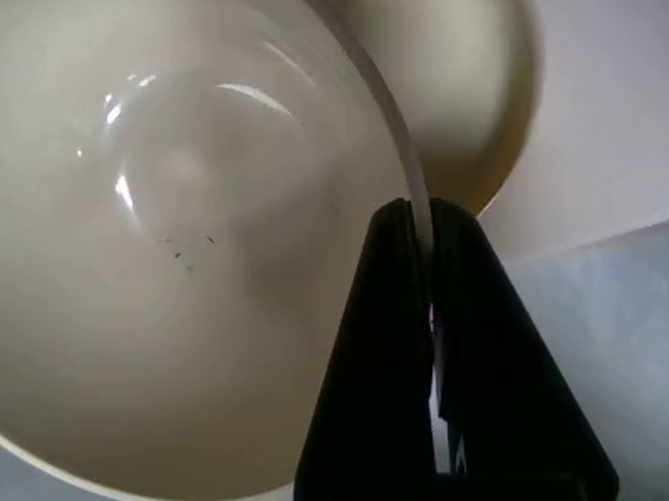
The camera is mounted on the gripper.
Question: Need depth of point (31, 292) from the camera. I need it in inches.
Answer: 7.1 inches.

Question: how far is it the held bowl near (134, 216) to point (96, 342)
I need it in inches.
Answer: 1.7 inches.

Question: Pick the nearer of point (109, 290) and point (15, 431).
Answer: Point (15, 431).

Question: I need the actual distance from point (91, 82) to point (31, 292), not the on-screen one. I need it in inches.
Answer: 2.7 inches.

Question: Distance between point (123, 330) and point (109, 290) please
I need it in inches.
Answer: 0.6 inches.

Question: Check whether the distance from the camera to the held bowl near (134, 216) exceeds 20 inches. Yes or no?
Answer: No.

